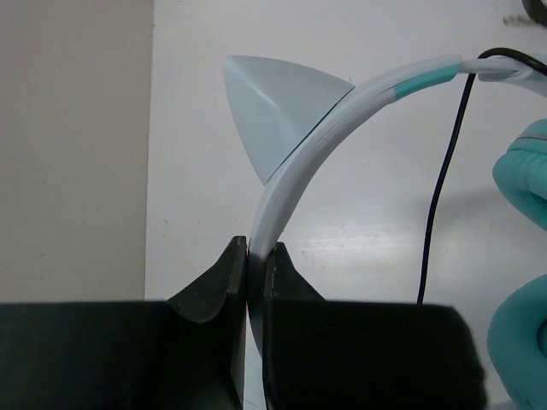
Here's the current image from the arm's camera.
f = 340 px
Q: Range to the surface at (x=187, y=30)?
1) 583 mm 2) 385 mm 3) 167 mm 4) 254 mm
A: 1)
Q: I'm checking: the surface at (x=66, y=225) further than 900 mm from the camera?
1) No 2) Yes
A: 1)
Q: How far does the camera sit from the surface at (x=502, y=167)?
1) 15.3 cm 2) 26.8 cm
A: 1)
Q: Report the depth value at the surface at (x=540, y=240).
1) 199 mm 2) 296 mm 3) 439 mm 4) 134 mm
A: 2)
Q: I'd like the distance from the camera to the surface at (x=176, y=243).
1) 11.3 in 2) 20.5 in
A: 2)
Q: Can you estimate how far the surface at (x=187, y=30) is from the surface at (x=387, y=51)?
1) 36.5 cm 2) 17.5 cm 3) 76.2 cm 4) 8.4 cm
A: 1)
